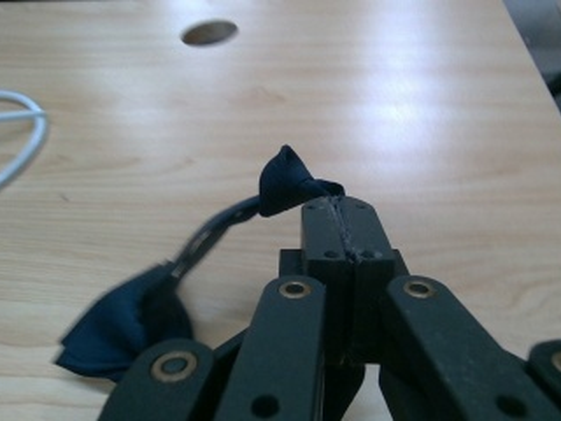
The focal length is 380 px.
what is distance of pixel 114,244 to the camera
Roughly 192 mm from the viewpoint.

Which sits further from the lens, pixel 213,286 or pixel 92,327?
That's pixel 213,286.

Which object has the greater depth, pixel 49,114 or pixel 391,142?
I think pixel 49,114.

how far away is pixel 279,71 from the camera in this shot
Roughly 281 mm.

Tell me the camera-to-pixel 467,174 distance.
It's 194 mm away.

